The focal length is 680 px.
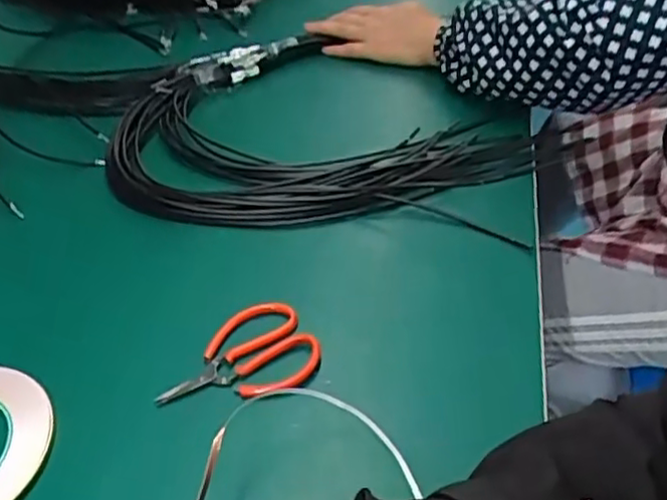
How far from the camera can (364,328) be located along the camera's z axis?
0.512 meters

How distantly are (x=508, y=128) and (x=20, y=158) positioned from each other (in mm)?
473

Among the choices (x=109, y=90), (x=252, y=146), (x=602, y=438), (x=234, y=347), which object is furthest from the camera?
(x=252, y=146)

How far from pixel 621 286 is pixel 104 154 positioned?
563 millimetres

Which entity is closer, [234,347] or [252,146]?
[234,347]

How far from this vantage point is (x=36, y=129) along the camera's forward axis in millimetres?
703

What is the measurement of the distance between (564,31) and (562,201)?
1.925 ft

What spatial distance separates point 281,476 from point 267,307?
0.126 metres

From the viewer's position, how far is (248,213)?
0.592m

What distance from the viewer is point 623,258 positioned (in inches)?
29.59

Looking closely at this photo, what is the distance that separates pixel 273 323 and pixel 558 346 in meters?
0.416

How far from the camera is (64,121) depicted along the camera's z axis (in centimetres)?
72.6

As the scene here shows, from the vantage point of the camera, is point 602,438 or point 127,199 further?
point 127,199

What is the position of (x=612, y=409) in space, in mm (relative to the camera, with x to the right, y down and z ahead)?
(148, 85, 368)

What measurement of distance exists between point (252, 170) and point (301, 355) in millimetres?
224

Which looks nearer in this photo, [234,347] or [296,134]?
[234,347]

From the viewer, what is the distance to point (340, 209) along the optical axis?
23.15 inches

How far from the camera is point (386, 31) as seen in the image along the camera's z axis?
72.5 centimetres

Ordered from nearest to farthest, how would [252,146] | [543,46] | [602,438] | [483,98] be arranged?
[602,438] → [543,46] → [483,98] → [252,146]

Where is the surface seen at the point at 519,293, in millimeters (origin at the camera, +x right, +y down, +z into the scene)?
(141, 33, 520)

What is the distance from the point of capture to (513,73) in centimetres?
62.0

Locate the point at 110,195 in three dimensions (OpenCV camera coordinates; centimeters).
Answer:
(-21.0, -5.2, 63.4)

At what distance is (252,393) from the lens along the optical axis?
0.457 m
